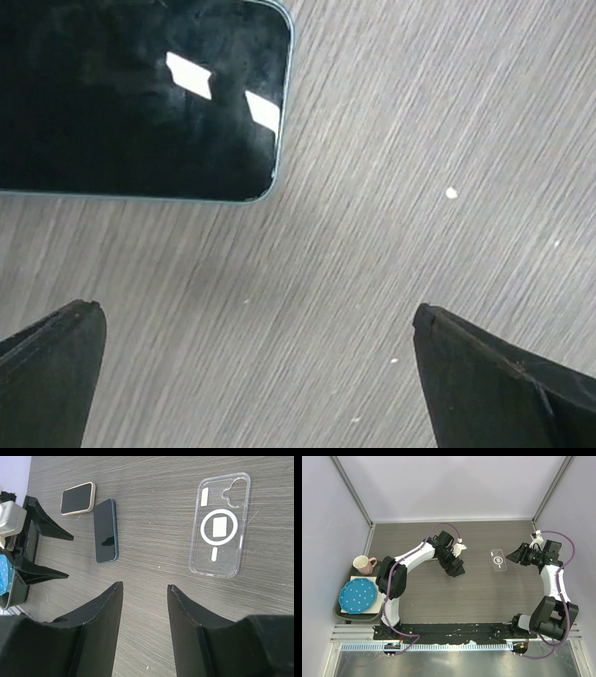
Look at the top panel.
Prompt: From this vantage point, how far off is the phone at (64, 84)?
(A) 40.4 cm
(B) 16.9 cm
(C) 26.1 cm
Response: B

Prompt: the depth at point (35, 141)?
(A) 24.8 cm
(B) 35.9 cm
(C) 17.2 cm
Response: C

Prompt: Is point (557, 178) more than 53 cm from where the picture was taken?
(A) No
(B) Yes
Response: A

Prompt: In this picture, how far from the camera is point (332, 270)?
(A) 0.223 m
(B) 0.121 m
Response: A

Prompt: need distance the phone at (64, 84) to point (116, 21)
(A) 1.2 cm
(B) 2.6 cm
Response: B

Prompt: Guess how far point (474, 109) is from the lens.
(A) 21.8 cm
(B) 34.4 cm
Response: A

